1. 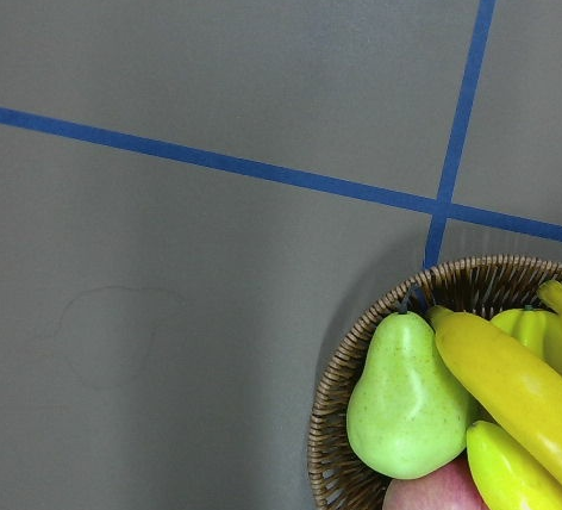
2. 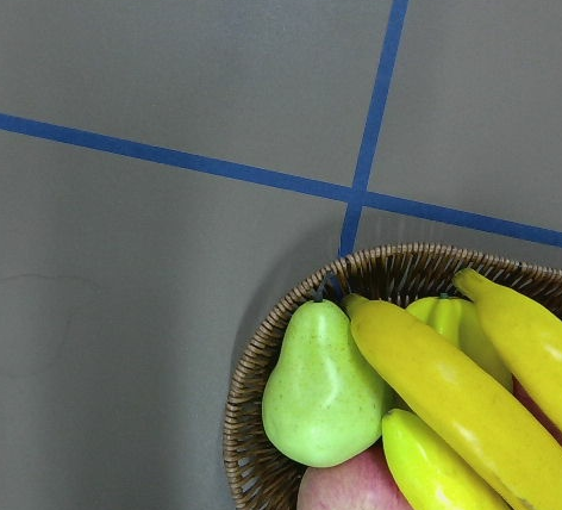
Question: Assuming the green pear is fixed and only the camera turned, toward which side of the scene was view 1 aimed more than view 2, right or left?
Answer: Left.

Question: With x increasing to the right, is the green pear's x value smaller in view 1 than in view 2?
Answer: No.

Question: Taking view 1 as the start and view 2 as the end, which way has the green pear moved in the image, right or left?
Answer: Left.

